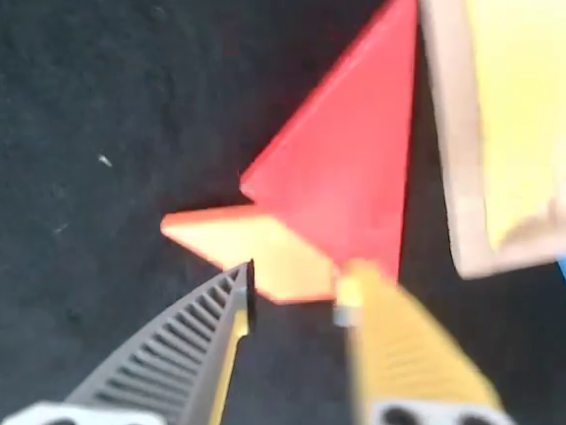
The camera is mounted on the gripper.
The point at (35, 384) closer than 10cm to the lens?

No

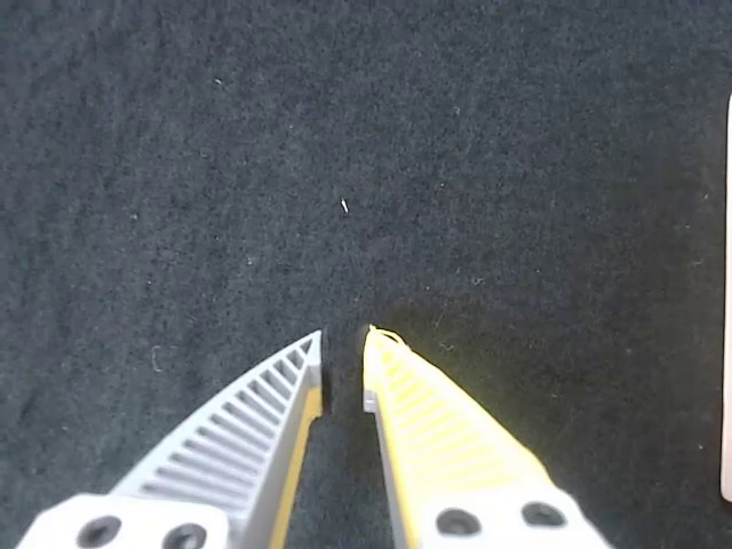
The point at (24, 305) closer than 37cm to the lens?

Yes

